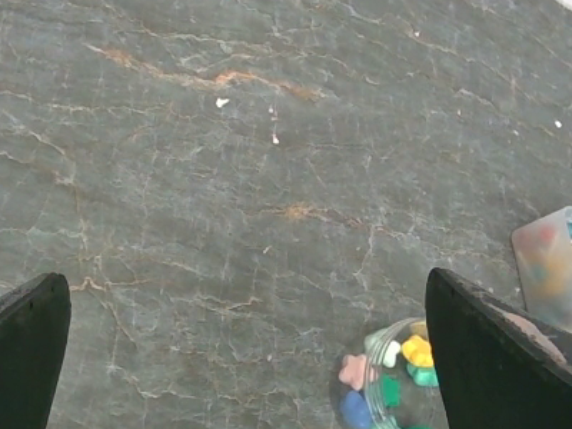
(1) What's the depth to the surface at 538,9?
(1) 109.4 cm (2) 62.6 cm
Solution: 2
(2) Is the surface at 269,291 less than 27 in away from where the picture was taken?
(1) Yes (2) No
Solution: 1
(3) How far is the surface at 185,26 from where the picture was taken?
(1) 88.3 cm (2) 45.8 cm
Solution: 2
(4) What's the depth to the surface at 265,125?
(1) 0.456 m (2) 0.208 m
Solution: 1
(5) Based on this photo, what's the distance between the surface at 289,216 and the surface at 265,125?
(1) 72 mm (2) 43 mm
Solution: 1
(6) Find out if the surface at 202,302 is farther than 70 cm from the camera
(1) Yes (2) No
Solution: 2
